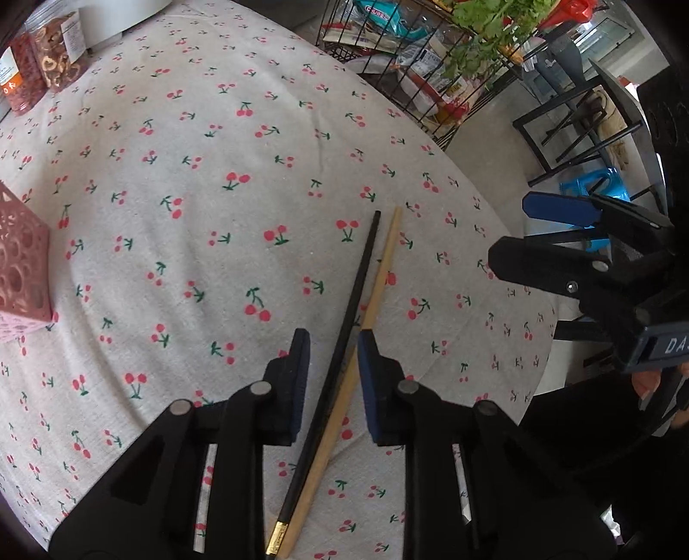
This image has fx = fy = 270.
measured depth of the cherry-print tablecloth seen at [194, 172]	139mm
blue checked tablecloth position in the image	not in this picture
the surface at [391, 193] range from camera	175mm
